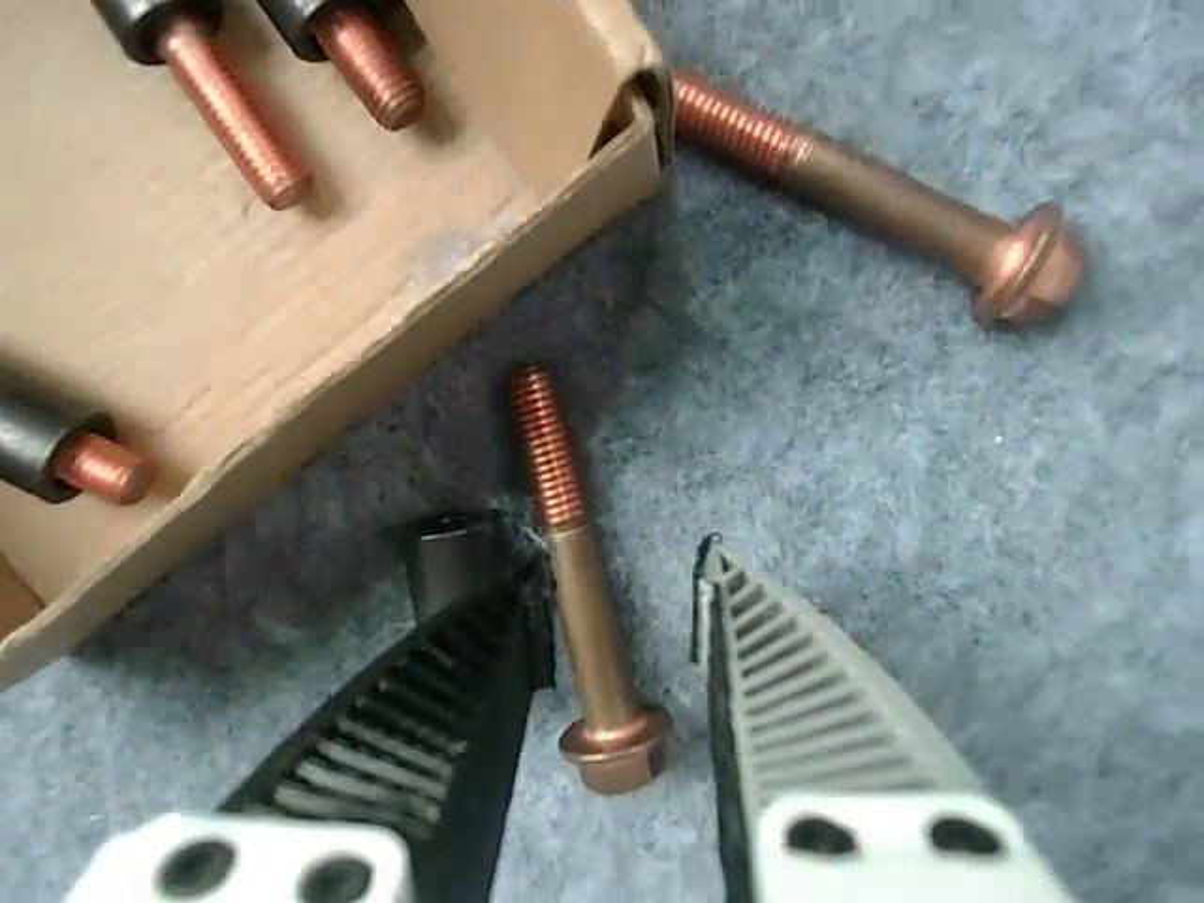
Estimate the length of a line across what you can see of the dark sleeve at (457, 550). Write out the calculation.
Physical size ≈ 2.0 cm
Edges: (409, 574), (511, 525)
Size in the image = √((511 − 409)² + (574 − 525)²) = 113 px
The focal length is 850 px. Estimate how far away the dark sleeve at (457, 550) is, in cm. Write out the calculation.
Depth = focal length × physical size ÷ size in the image = 850 × 2.0 ÷ 113 = 15.0 cm
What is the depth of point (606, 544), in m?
0.156
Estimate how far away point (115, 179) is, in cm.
15.2
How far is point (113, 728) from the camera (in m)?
0.172
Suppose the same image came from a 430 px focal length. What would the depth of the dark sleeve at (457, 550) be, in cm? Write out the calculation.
Depth = focal length × physical size ÷ size in the image = 430 × 2.0 ÷ 113 = 7.6 cm
